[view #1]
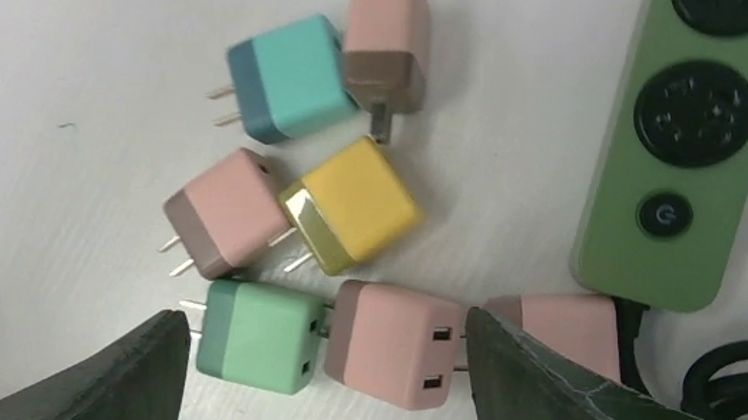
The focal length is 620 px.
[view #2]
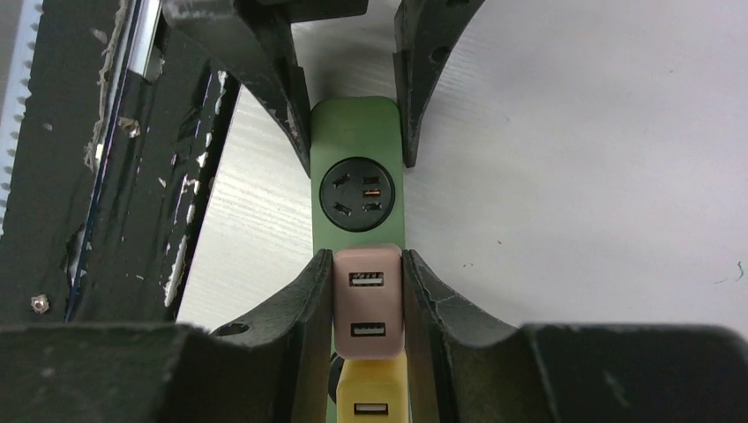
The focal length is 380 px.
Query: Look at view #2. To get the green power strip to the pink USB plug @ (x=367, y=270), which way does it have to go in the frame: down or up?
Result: down
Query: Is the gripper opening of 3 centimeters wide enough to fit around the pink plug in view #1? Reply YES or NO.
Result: NO
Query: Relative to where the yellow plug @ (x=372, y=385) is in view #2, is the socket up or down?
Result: up
